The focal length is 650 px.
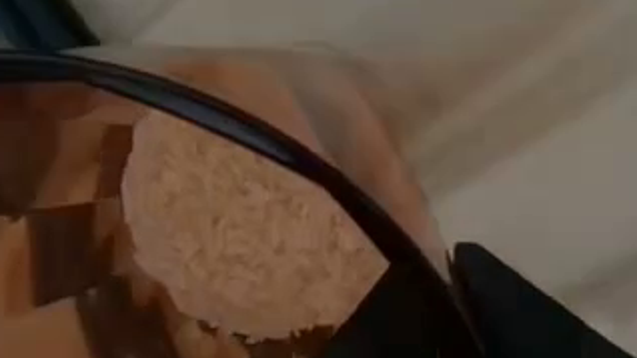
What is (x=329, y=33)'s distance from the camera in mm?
229

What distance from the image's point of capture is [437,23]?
21.6cm

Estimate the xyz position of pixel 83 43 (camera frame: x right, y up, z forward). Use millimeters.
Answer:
(-85, 50, 247)

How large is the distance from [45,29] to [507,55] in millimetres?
162

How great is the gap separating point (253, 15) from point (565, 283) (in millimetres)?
147

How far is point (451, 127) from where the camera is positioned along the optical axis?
8.73 inches

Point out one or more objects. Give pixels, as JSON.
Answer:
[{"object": "cup", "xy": [91, 291]}]

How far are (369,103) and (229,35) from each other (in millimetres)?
58

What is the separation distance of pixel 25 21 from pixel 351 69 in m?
0.119

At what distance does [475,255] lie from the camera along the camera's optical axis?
3.90 inches

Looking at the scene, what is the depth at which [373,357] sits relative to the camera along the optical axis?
0.067 m

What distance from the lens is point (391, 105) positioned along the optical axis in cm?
22.7

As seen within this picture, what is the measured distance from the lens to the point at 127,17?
25.1 cm

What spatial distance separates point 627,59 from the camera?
0.199 meters

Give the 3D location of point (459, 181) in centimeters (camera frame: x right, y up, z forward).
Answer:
(5.0, -0.1, 22.5)
